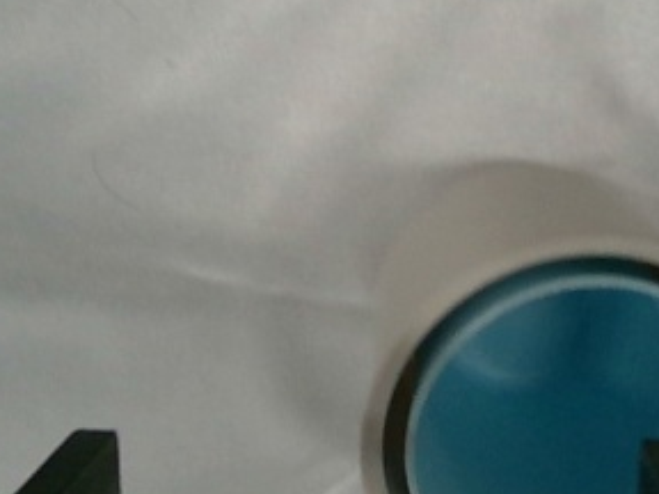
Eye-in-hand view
<question>At which pixel can you see a blue cup, and how far away, in centimetres?</question>
<answer>x=586, y=437, 23.7 cm</answer>
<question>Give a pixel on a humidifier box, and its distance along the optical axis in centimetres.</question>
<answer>no humidifier box in view</answer>
